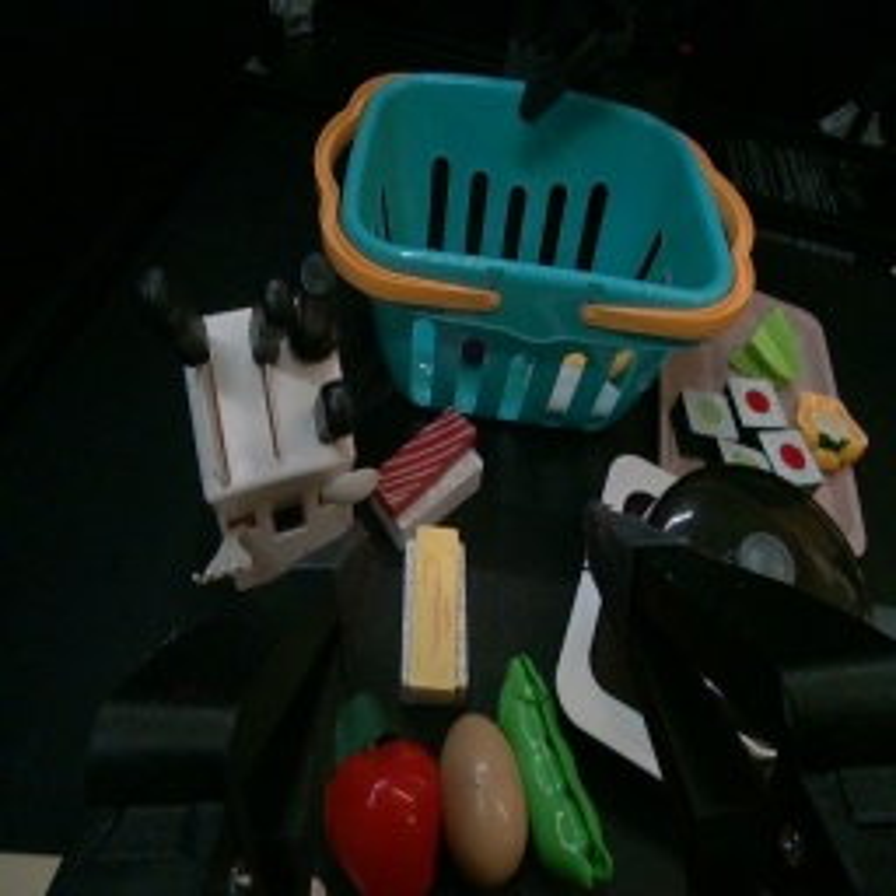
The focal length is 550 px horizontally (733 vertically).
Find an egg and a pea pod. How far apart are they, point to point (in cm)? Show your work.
Egg: pixel (488, 799), depth ≈ 25.2 cm
Pea pod: pixel (551, 771), depth ≈ 27.0 cm
Offset across the image ≈ 3.3 cm
Depth offset = 27.0 - 25.2 = 1.8 cm
Straight-line distance = √(offset across the image² + depth offset²) = √(3.3² + 1.8²) = 3.8 cm
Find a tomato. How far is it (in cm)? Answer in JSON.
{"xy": [386, 813], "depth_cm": 23.8}
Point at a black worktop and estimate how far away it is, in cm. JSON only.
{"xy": [141, 526], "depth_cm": 35.9}
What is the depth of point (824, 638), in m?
0.076
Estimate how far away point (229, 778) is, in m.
0.071
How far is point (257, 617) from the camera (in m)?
0.096
